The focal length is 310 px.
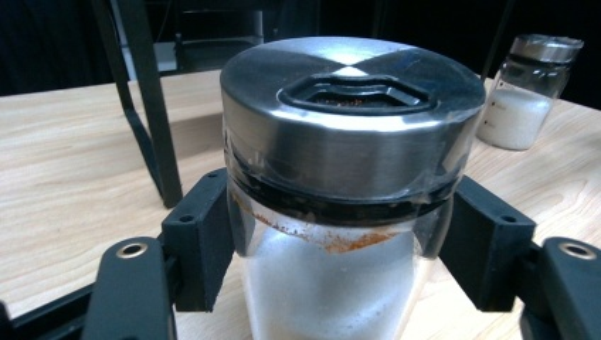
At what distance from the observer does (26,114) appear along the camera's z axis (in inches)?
15.59

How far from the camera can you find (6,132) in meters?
0.35

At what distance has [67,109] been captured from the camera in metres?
0.41

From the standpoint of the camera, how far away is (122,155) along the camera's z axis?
1.071 feet

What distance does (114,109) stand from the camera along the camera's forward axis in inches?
16.56

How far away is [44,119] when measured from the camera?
0.39m
